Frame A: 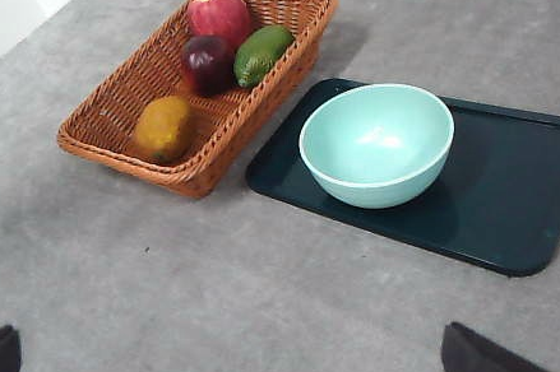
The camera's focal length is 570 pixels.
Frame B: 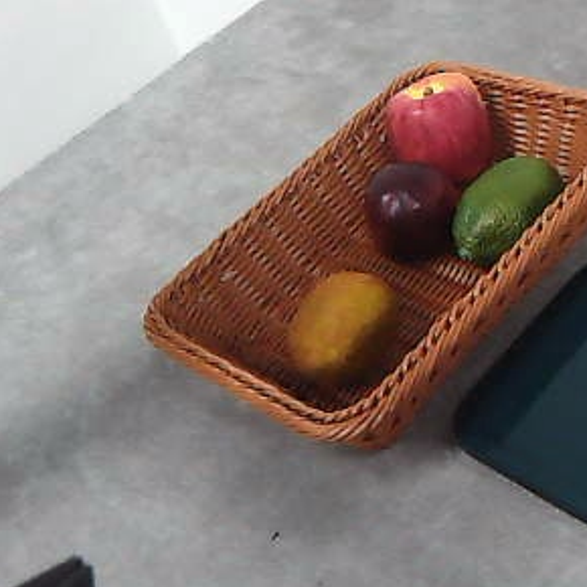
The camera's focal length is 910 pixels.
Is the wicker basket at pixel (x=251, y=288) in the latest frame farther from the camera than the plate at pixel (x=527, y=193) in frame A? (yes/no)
yes
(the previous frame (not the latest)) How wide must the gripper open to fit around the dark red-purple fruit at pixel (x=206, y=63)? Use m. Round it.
around 0.05 m
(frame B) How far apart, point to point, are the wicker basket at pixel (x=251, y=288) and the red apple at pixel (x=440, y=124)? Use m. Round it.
around 0.16 m
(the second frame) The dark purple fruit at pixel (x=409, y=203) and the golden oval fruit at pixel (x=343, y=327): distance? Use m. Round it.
around 0.09 m
